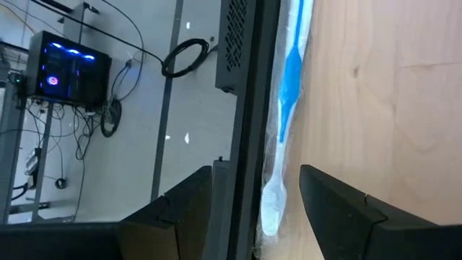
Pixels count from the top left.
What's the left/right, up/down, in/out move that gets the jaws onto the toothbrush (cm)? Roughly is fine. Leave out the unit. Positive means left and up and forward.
-2, +6, +5
